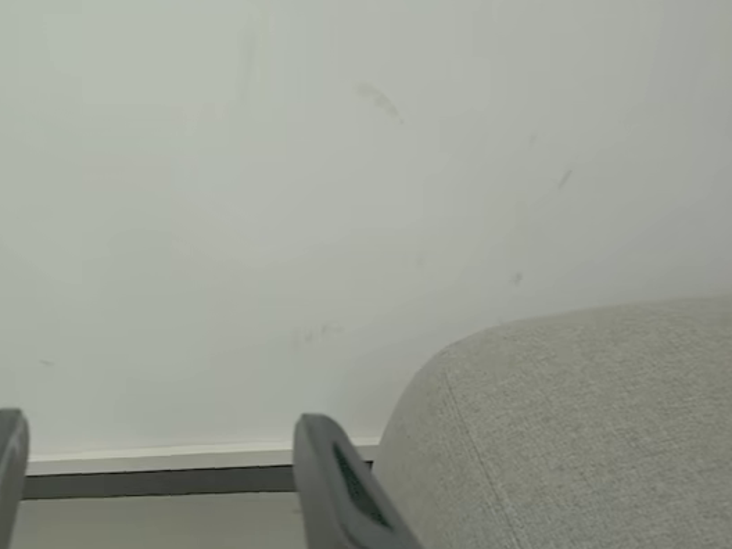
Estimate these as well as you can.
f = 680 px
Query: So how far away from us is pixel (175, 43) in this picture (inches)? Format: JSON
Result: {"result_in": 22.7}
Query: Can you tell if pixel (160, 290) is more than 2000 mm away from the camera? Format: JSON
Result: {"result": false}
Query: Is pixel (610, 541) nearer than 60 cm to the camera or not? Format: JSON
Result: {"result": true}
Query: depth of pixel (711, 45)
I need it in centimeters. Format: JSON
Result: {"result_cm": 64.8}
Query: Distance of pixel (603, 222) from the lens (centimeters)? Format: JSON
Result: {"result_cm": 69.9}
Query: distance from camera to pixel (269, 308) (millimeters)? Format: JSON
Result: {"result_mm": 688}
